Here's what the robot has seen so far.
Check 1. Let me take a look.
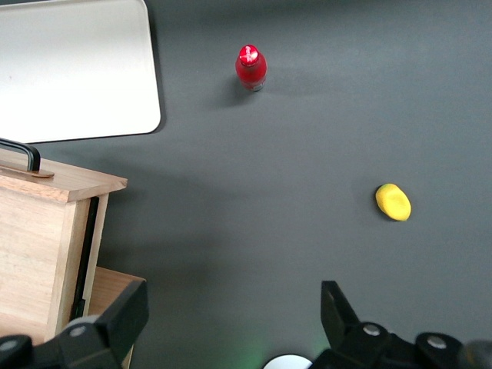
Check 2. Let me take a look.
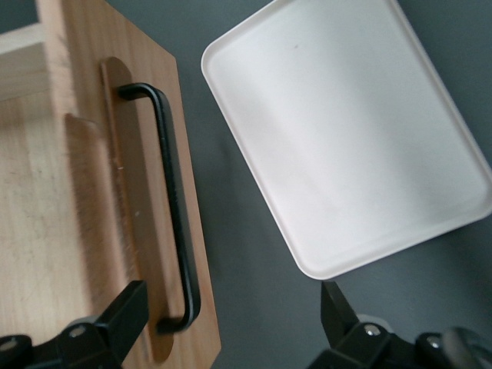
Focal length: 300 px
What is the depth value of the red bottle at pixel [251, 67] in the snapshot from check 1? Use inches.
Approx. 17.2 inches
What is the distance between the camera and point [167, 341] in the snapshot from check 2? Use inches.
Approx. 8.1 inches
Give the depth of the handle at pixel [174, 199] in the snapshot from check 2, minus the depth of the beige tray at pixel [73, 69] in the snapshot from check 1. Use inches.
-16.7 inches
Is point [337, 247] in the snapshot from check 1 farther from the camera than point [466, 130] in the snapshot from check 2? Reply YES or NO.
YES
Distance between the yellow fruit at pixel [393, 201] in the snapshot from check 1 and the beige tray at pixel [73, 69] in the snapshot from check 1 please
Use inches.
Approx. 28.0 inches
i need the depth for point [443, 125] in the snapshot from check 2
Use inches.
Approx. 14.8 inches
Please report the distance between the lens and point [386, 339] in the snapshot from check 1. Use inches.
Approx. 3.6 inches
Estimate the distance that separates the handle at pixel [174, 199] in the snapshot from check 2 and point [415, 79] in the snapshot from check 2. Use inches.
Approx. 14.2 inches
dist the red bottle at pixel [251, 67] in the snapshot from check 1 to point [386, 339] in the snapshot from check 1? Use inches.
Approx. 16.2 inches
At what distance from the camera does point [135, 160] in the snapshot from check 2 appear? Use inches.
Approx. 7.9 inches
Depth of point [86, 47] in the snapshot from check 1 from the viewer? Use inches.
Approx. 23.7 inches
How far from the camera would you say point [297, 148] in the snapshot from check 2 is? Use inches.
Approx. 16.8 inches
